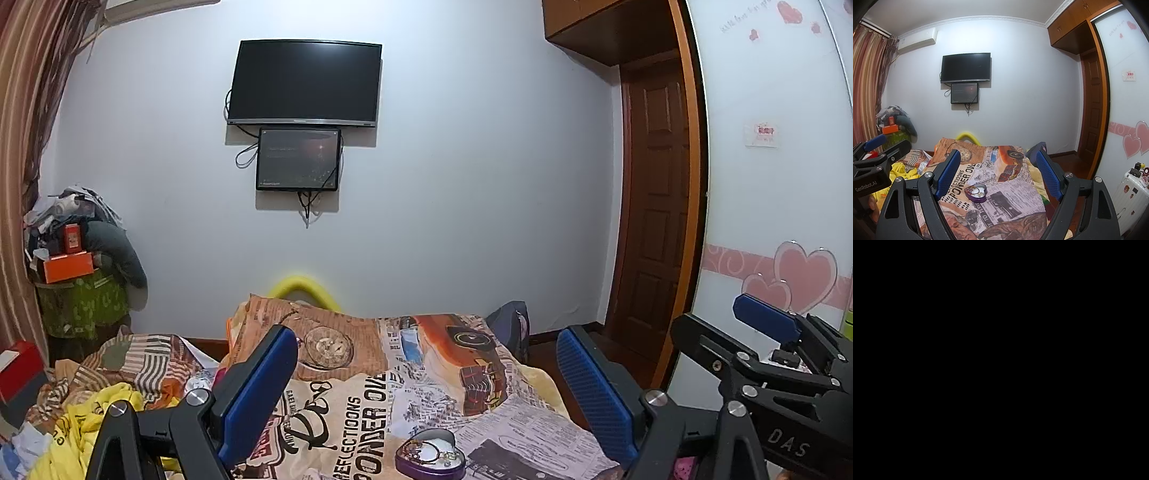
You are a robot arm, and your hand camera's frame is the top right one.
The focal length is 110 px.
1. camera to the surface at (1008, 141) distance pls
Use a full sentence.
The surface at (1008, 141) lies at roughly 1.74 m from the camera.
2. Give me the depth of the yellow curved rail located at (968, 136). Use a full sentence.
The yellow curved rail located at (968, 136) has a depth from the camera of 1.63 m.
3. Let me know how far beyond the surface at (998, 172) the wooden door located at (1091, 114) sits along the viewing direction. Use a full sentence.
In this image, the wooden door located at (1091, 114) is behind the surface at (998, 172) by roughly 0.84 m.
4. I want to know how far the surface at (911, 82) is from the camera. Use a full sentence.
Judging by eye, the surface at (911, 82) is 1.43 m from the camera.
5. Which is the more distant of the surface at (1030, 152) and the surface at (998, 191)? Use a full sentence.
Between the surface at (1030, 152) and the surface at (998, 191), the greater distance from the camera belongs to the surface at (1030, 152).
